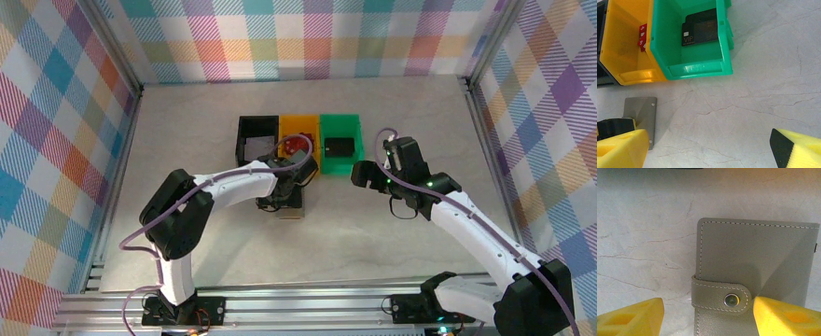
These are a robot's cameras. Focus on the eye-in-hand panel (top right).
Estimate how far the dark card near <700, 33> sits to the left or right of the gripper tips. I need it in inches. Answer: 0.6 to the left
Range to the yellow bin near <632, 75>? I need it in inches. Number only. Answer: 10.7
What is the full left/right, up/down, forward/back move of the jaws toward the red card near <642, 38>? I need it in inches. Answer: 6.2 to the left, 1.1 up, 10.8 forward
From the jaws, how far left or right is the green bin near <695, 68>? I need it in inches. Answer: 0.9 to the left
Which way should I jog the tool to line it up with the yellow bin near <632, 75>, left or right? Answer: left
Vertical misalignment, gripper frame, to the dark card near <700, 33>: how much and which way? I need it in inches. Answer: 1.7 up
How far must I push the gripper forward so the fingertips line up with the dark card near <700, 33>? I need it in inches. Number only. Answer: 8.8
